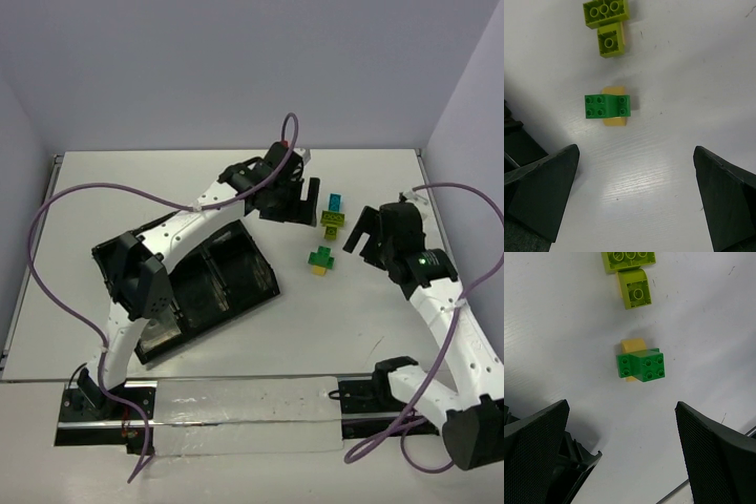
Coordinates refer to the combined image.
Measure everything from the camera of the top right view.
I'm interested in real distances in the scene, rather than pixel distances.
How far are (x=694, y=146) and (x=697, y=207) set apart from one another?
0.094 metres

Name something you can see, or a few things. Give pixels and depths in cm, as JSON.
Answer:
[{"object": "green lego", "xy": [607, 107], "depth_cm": 27.0}]

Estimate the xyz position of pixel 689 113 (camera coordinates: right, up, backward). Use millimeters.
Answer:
(88, 19, -300)

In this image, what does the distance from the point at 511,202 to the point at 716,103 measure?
0.899ft

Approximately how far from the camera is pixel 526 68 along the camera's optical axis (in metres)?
0.384

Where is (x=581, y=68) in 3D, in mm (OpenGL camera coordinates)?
(-81, 97, -349)

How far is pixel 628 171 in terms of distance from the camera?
33.9cm

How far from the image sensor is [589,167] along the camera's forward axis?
36.1cm

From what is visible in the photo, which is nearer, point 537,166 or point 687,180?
point 537,166

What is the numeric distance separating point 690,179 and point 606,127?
0.157 metres

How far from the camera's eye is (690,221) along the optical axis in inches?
12.36

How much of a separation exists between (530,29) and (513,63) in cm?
7.1

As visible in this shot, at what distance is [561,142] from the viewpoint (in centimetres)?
37.5

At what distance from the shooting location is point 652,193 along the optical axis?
32.9 centimetres

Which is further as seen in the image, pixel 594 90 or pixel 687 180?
pixel 594 90

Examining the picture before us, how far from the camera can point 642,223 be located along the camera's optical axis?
0.339 metres

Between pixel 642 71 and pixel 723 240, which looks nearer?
pixel 723 240

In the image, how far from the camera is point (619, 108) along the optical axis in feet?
0.986
